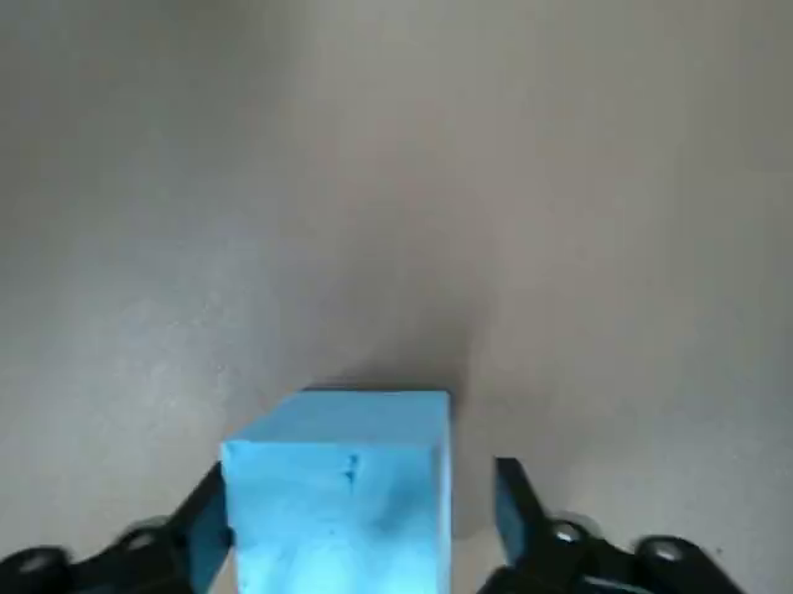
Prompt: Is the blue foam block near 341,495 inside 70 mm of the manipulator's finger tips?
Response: Yes

